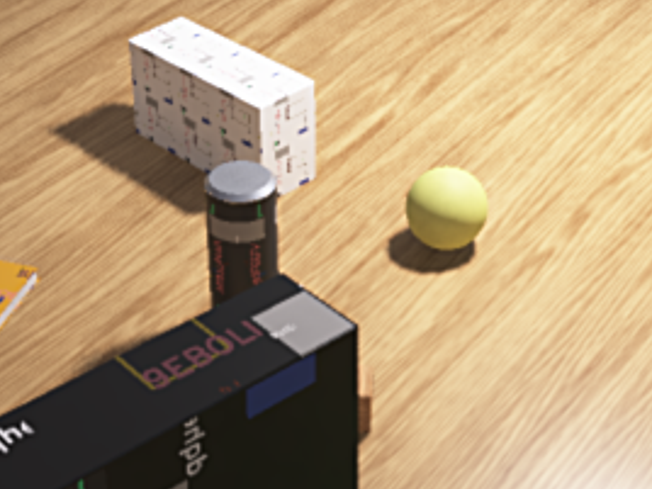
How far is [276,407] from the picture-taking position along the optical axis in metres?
0.665

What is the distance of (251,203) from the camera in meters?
1.089

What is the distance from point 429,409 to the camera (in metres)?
1.102

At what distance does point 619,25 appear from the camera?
1588mm

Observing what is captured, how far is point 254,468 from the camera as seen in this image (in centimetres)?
67.4

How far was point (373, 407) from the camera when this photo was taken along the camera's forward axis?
1104 millimetres

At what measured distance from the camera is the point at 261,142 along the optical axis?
128.0 cm
